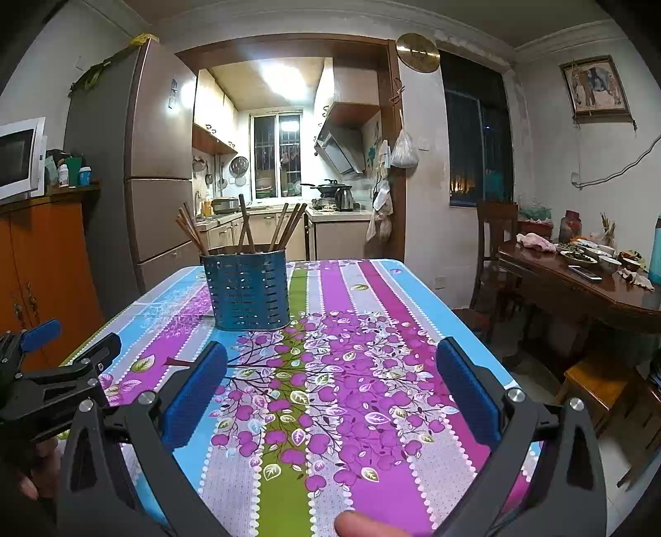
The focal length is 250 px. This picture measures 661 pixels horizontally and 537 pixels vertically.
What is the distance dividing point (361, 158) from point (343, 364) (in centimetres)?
235.0

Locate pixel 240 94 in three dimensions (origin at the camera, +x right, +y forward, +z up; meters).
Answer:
(-1.144, 2.433, 2.227)

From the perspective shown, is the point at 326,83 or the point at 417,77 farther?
the point at 326,83

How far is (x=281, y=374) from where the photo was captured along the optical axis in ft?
1.073

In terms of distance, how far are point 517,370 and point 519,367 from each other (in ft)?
0.099

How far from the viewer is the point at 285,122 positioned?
128.72 inches

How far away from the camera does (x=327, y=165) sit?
337.3cm

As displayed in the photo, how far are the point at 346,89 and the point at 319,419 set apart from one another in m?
2.011

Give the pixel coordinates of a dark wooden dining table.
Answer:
(578,289)

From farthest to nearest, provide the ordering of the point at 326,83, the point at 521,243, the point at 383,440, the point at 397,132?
1. the point at 326,83
2. the point at 397,132
3. the point at 521,243
4. the point at 383,440

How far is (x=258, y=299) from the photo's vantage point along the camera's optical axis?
1.367ft

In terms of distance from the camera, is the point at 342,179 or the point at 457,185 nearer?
the point at 457,185

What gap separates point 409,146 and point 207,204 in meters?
2.438

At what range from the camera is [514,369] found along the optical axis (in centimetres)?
113.4

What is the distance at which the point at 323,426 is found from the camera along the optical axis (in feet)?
0.791

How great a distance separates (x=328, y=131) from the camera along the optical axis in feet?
7.320

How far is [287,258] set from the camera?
3347mm

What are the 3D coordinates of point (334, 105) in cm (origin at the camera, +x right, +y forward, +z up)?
(1.2, 165.9, 129.8)
